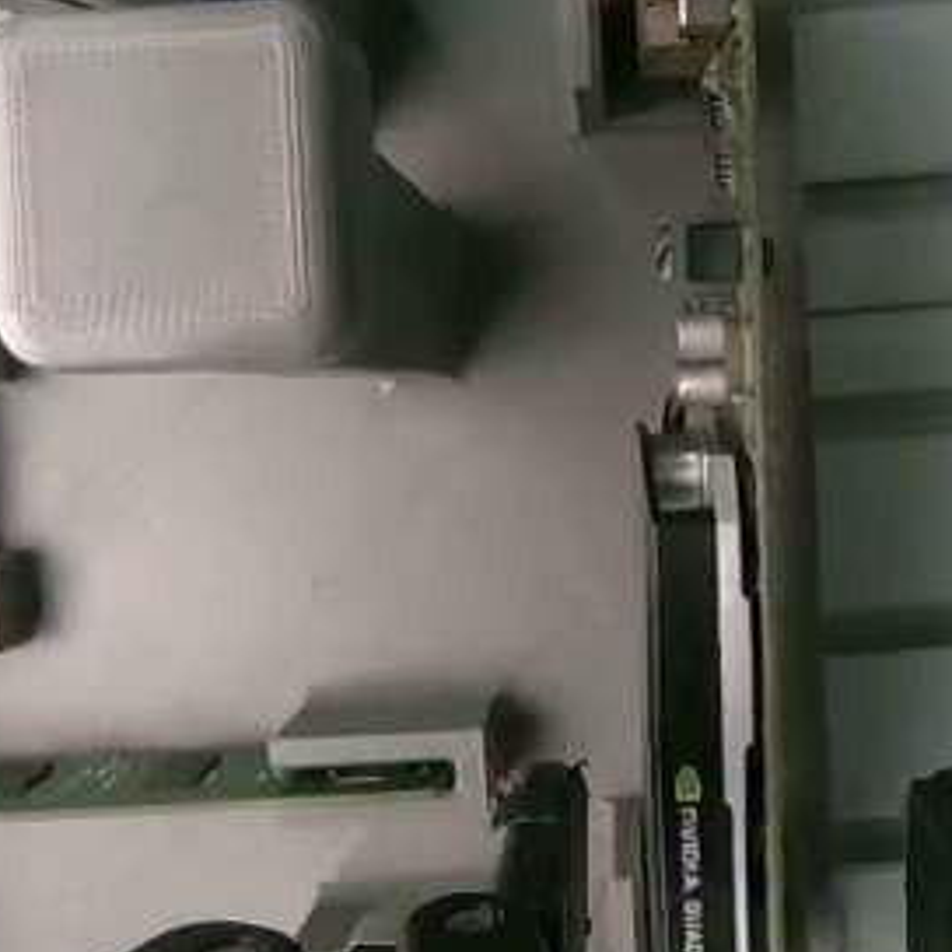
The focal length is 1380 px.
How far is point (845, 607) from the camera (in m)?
0.256
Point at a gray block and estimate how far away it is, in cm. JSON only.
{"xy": [166, 183], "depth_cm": 10.8}
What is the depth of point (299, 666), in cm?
24.9
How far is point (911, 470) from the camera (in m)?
0.255
